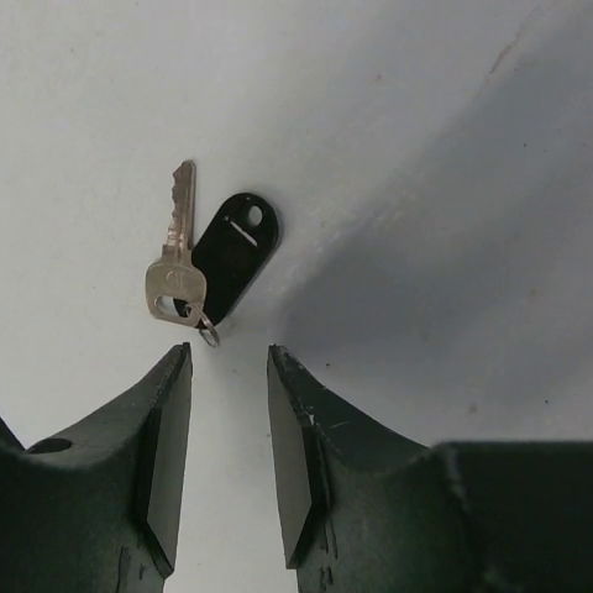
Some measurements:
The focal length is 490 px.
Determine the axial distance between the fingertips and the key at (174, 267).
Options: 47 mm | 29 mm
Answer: 29 mm
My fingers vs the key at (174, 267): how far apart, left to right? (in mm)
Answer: 18 mm to the left
